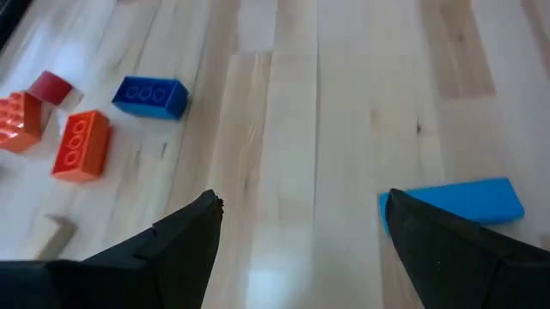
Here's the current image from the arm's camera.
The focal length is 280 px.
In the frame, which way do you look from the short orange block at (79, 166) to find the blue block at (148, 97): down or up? up
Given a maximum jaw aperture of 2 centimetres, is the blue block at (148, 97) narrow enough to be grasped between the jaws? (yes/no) no
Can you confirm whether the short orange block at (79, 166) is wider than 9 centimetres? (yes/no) no
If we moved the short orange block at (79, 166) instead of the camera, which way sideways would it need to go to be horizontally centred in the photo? right
